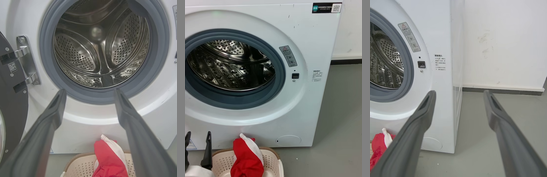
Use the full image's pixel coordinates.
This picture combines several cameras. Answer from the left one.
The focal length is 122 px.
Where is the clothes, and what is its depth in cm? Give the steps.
Pixel: (109, 159)
Endpoints: (96, 155), (125, 155)
Size in pixels = 125 − 96 = 29 px
Physical size ≈ 10.6 cm
Depth = focal length × physical size ÷ size in pixels = 122 × 10.6 ÷ 29 = 44.6 cm
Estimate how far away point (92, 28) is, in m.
0.63
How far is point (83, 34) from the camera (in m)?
0.64
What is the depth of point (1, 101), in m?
0.26
